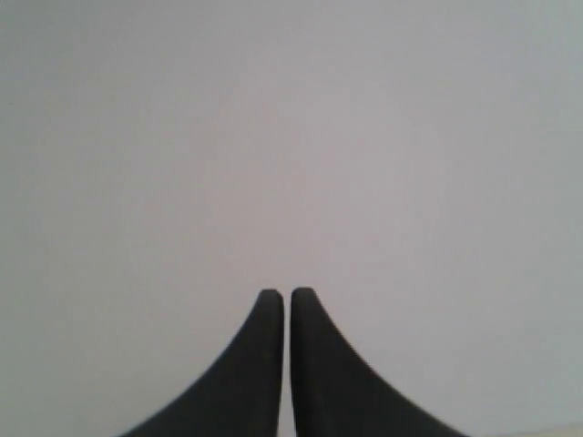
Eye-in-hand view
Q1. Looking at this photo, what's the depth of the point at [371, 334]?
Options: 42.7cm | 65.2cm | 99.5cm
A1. 65.2cm

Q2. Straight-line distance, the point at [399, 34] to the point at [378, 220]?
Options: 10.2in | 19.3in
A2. 10.2in

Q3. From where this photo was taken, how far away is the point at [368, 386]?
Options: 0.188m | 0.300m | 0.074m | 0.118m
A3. 0.074m

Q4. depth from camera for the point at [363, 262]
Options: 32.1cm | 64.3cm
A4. 64.3cm

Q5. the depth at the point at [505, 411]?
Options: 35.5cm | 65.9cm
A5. 65.9cm

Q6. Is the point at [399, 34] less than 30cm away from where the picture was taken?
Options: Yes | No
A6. No

